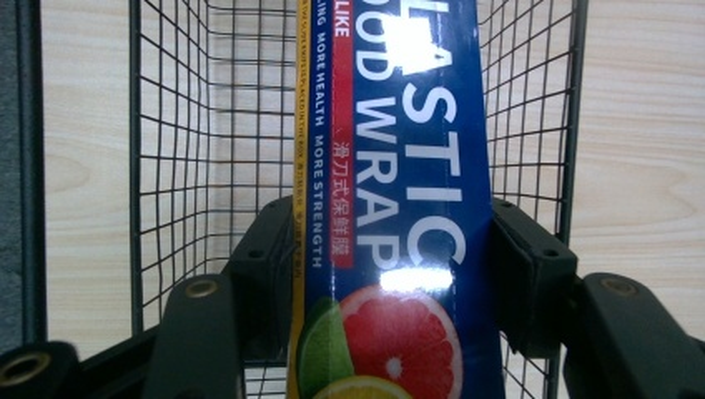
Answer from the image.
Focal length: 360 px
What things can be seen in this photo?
Food wrap box, wire basket, black gripper, light wooden surface
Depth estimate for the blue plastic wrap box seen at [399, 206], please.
Roughly 8.5 centimetres from the viewpoint.
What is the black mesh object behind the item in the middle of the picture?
A wire basket
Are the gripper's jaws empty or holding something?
The gripper's jaws are holding a box between them.
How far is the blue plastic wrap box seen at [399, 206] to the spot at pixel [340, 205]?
1.4 centimetres
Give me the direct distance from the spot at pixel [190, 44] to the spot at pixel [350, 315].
About 17.0 centimetres apart.
